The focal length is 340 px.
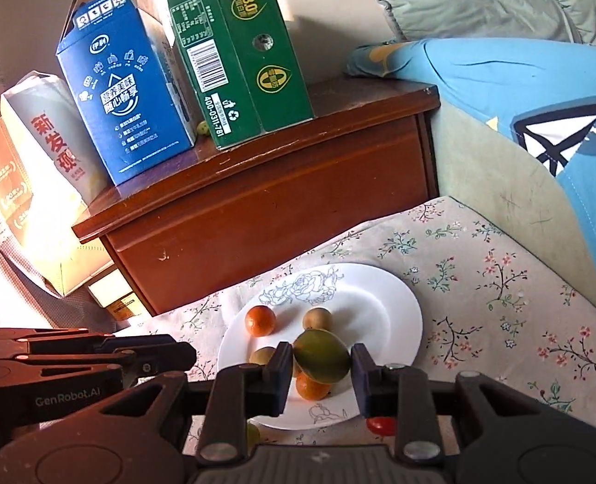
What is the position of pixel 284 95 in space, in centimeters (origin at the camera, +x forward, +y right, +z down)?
(34.6, -1.6, -15.7)

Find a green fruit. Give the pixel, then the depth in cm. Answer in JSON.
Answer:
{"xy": [322, 357], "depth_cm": 13.5}

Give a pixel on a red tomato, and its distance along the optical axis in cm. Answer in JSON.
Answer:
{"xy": [381, 425], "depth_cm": 21.5}

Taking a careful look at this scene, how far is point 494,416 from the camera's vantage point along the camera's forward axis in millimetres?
58

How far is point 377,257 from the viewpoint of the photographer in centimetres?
39.7

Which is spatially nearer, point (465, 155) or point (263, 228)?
point (465, 155)

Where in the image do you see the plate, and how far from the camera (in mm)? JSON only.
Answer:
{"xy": [385, 301], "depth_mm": 328}

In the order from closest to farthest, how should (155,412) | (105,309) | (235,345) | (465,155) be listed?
(155,412) < (235,345) < (465,155) < (105,309)

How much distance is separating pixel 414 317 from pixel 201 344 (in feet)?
0.788

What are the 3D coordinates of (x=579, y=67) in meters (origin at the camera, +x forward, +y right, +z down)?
(0.167, 0.204, -0.138)

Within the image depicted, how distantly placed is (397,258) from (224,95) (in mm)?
264

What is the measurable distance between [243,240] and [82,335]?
26.9 cm

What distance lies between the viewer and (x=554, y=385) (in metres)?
0.190

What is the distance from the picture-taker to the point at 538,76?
0.209 meters

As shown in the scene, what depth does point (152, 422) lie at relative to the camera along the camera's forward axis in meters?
0.061

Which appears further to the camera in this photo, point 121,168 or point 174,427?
point 121,168

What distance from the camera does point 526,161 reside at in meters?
0.268

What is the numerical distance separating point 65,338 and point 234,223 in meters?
0.272

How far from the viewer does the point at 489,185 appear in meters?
0.347

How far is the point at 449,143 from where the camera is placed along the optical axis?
40.2cm
